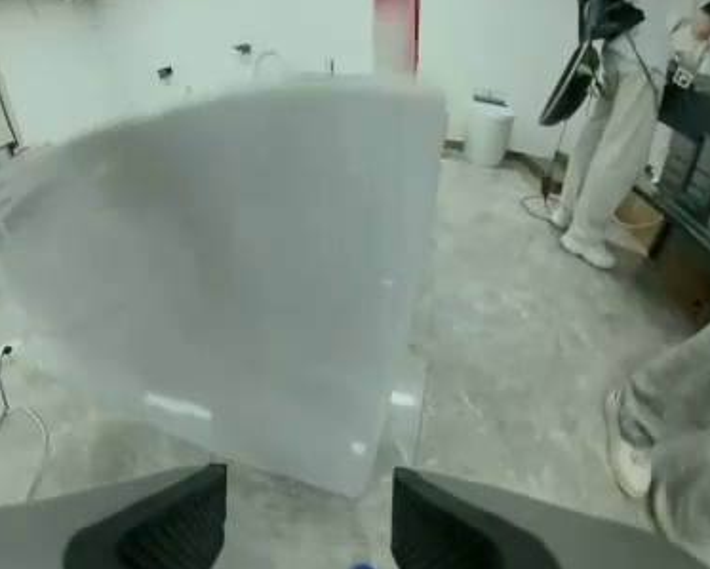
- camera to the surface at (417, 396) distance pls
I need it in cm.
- roughly 63.2 centimetres
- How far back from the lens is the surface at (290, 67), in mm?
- roughly 2710 millimetres
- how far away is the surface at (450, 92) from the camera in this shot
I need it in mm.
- roughly 2609 millimetres
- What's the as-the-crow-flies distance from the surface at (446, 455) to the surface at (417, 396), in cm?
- roughly 14.8 centimetres
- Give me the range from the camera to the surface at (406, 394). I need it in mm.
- roughly 635 millimetres
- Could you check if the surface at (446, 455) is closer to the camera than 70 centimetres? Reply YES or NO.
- YES
